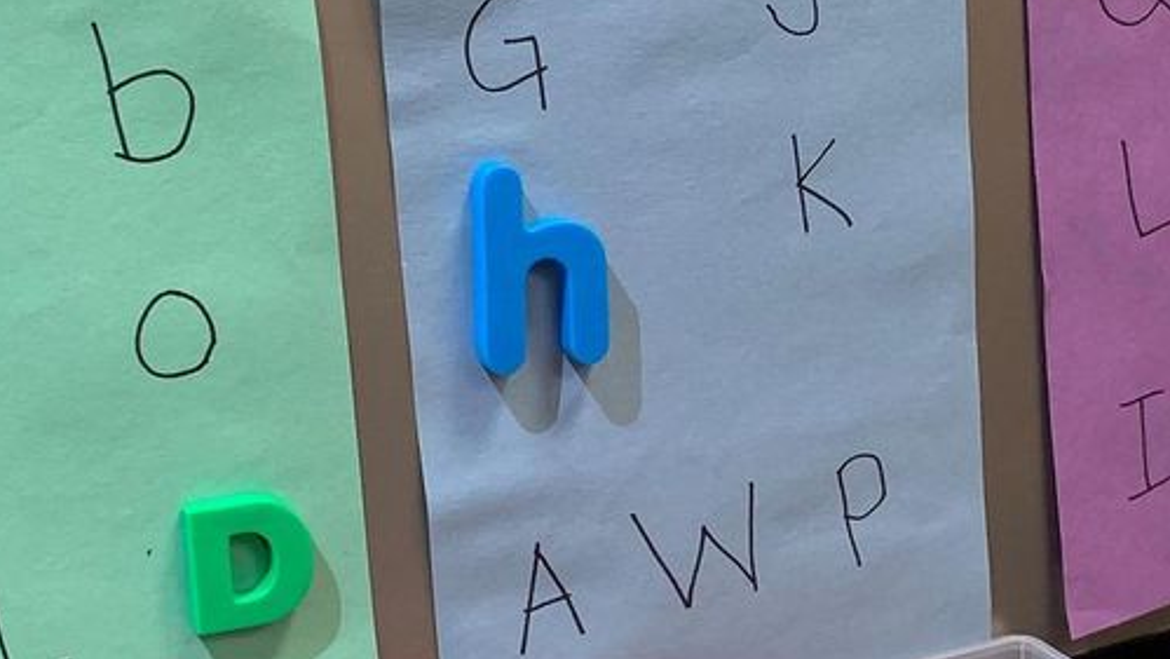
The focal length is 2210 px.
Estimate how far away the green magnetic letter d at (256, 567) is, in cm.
58.8
